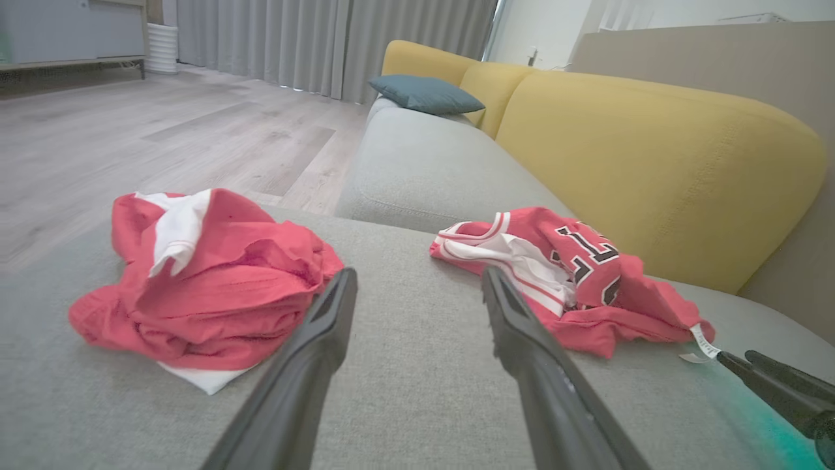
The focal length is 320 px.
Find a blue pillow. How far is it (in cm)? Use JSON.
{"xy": [421, 93], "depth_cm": 154.3}
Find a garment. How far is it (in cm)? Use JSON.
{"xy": [227, 273], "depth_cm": 20.1}
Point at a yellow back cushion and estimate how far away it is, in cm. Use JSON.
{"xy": [682, 167], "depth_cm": 57.5}
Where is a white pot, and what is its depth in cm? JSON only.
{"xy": [160, 62], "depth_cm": 243.7}
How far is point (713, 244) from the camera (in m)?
0.60
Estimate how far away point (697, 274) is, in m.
0.64
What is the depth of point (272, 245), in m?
0.23
